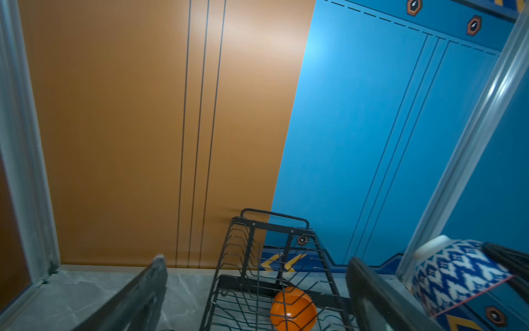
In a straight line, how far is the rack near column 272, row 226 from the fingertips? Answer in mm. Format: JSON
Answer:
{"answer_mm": 371}
